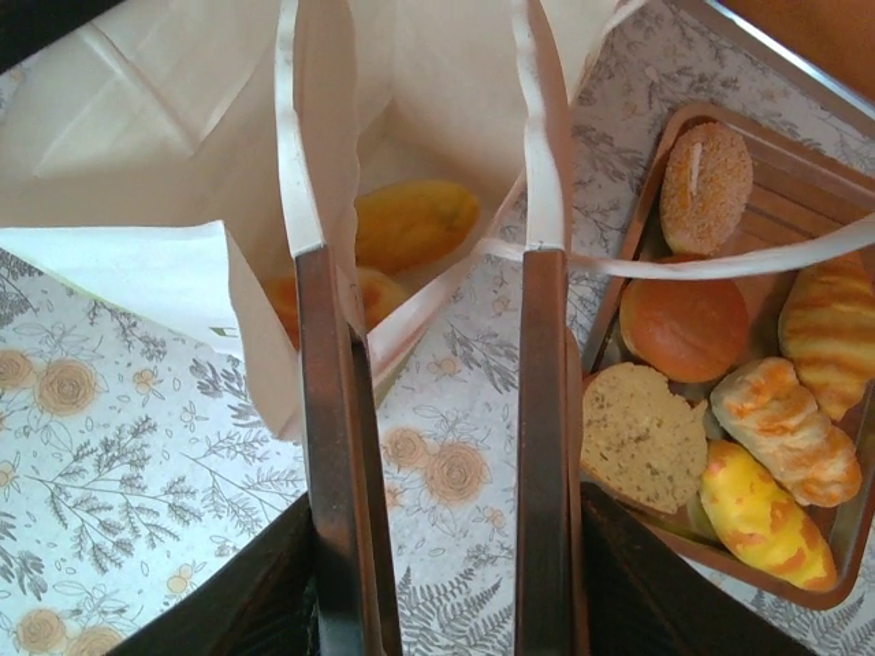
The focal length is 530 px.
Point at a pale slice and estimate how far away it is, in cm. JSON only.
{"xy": [640, 435], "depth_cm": 37.8}
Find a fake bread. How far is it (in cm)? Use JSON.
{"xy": [406, 219], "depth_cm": 34.3}
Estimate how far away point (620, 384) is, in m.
0.376
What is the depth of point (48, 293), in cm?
37.4
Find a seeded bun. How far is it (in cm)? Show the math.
Location: (704, 185)
Endpoints: (664, 181), (750, 196)
Size in pixels = √((750 − 664)² + (196 − 181)²) = 87 px
Physical size ≈ 6.2 cm
Depth = focal length × physical size / size in pixels = 530 × 6.2 / 87 = 37.8 cm
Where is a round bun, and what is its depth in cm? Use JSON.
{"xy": [684, 325], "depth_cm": 36.9}
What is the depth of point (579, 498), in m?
0.080
